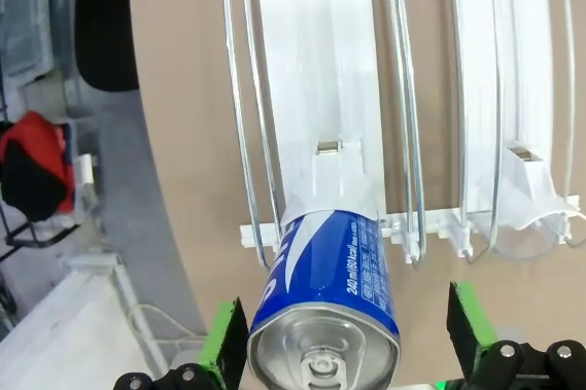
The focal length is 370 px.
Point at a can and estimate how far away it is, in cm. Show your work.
Location: (323, 347)
Endpoints: (257, 309), (392, 309)
Span in the image = 392 - 257 = 135 px
Physical span: about 4.4 cm
Depth = focal length * physical span / span in the image = 370 * 4.4 / 135 = 12.1 cm
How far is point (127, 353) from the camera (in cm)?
132.4
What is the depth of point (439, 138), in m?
0.228
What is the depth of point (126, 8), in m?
0.630
